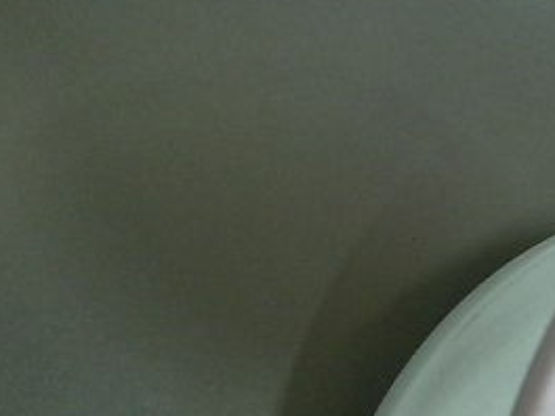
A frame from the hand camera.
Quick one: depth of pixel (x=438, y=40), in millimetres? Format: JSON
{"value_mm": 279}
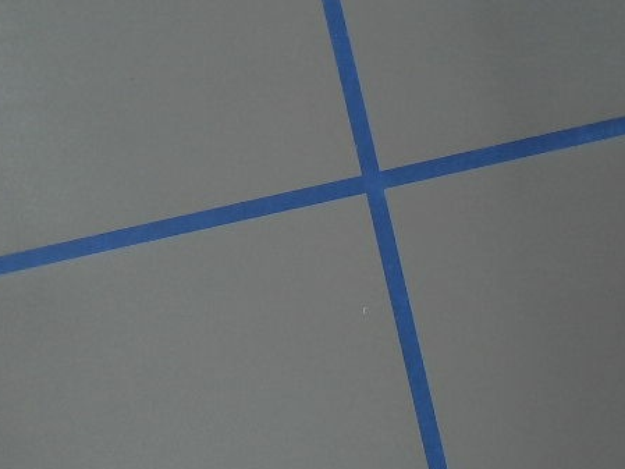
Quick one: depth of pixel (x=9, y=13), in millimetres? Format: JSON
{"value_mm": 377}
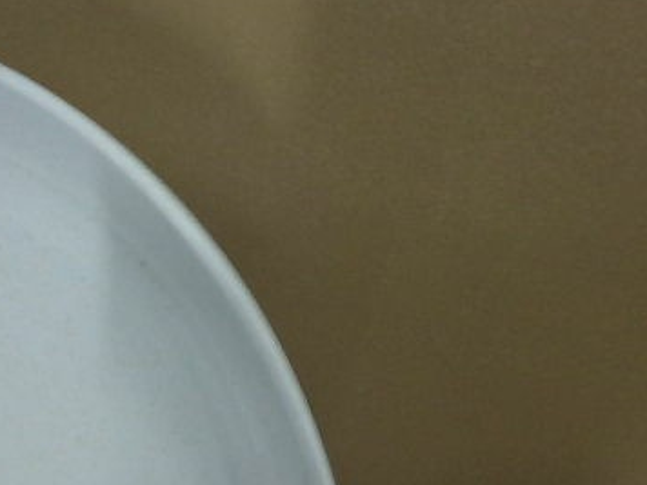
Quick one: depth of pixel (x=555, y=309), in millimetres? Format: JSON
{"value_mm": 181}
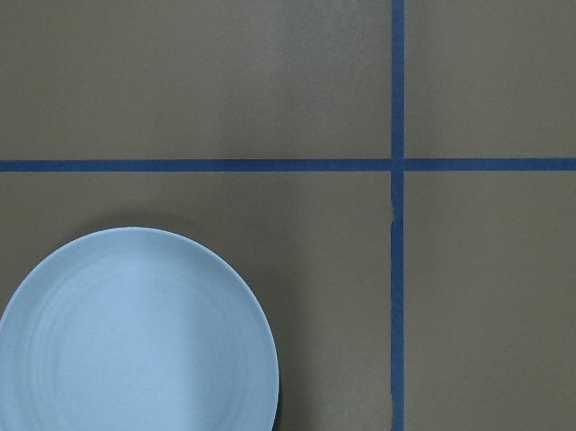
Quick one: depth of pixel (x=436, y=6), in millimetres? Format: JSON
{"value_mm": 386}
